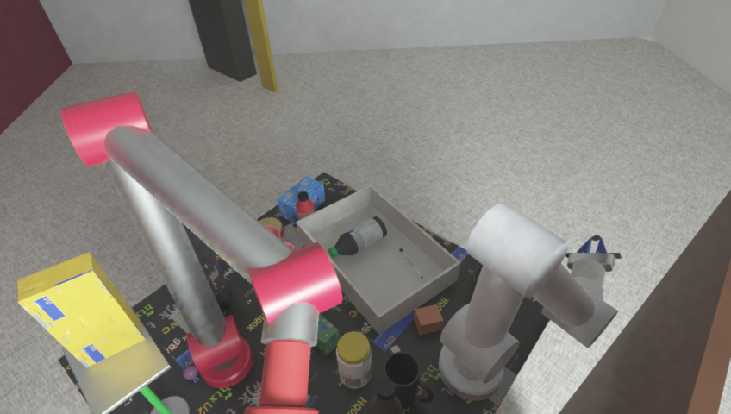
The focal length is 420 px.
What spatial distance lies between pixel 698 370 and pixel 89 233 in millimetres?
2769

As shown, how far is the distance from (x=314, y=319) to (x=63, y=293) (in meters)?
0.36

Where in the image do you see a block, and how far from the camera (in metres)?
(428, 319), 0.974 metres

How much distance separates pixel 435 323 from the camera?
38.21 inches

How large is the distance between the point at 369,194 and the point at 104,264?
1729mm

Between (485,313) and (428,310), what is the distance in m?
0.27

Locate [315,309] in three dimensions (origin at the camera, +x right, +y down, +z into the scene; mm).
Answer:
(-61, 125, 512)

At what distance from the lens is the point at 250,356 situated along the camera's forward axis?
93.5 centimetres

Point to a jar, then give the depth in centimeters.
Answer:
(354,360), 82.1 centimeters

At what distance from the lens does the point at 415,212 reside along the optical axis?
97.06 inches

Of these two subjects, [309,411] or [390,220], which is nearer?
[309,411]

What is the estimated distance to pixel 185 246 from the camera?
28.53 inches

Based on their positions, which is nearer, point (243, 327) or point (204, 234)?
point (204, 234)

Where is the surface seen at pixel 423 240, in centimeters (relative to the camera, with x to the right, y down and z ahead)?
(15.9, 9.1, 114.3)

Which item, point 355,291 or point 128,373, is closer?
point 128,373

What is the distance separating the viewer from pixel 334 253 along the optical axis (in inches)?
44.16

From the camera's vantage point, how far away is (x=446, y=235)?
2.33 m

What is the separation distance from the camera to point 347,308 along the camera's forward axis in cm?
105.0

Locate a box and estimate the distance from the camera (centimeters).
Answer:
(291,198), 124.3 centimeters

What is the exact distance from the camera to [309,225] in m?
1.20
